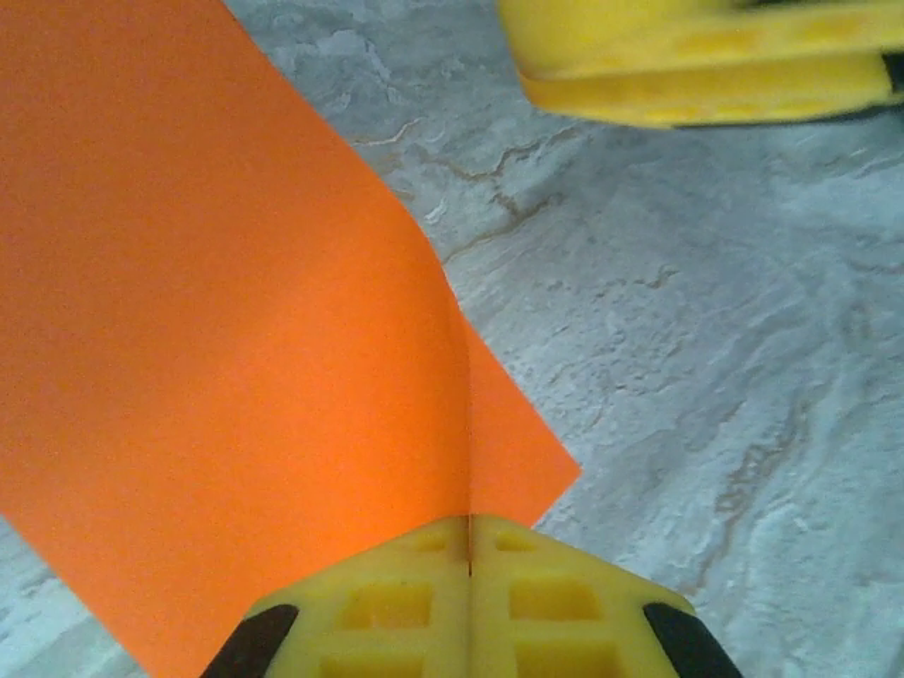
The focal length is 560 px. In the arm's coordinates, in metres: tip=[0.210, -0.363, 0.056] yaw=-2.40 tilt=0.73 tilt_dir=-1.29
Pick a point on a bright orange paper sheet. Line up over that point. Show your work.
Bright orange paper sheet: pixel (252, 389)
Going straight down, the gripper lands at: (404, 521)
Offset right in the image ≈ -0.035 m
Offset up in the image ≈ 0.030 m
Image right, in the arm's axes = (cos(yaw), sin(yaw)) = (cos(-2.40), sin(-2.40)) = (-0.737, -0.675)
Image up, in the arm's axes = (-sin(yaw), cos(yaw)) = (0.675, -0.737)
Move = offset right × image right + offset up × image up = -0.035 × (-0.737, -0.675) + 0.030 × (0.675, -0.737) = (0.046, 0.002) m
Target = tip + move = (0.210, -0.363) + (0.046, 0.002) = (0.256, -0.361) m
Length of the move = √(0.046² + 0.002²) = 0.046 m
Lined up before the move (within 0.02 m)? 0.046 ≥ 0.02, so no
